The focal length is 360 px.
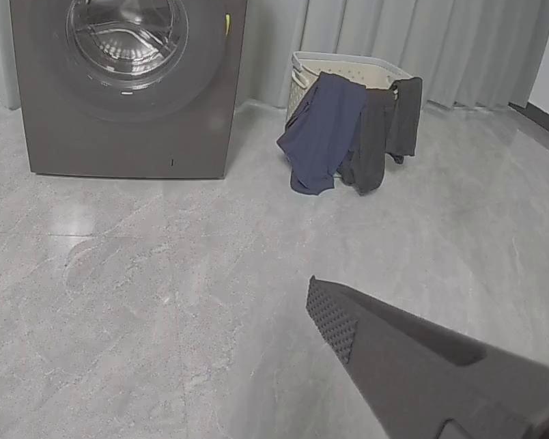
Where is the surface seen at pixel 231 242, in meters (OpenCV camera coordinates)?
(-0.105, 0.060, 0.932)

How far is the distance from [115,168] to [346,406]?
2.658 ft

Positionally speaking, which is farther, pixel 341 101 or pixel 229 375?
pixel 341 101

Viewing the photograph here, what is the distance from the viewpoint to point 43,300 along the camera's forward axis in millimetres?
650

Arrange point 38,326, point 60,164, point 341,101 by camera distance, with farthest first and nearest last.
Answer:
point 341,101 > point 60,164 > point 38,326

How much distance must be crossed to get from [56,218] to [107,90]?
1.204 ft

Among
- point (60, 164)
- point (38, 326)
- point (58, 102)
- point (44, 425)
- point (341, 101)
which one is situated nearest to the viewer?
point (44, 425)

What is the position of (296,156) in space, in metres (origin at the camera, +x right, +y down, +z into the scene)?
(0.070, -0.186, 1.104)

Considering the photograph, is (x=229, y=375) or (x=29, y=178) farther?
(x=29, y=178)

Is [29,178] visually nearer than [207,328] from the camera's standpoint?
No

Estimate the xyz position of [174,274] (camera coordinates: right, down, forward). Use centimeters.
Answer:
(-21.8, 13.0, 81.3)

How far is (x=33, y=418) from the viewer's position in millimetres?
494

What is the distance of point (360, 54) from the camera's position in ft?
5.150

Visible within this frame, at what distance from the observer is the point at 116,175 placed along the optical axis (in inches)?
38.16

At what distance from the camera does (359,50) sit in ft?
5.121

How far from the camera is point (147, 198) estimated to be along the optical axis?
973 millimetres

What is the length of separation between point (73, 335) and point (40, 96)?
23.42 inches

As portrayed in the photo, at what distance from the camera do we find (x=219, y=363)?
0.689 metres

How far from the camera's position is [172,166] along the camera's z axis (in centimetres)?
100.6

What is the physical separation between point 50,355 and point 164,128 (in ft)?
2.047

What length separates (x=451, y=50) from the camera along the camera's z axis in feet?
5.921

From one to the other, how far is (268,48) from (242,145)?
19.15 inches

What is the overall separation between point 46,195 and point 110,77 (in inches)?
15.50
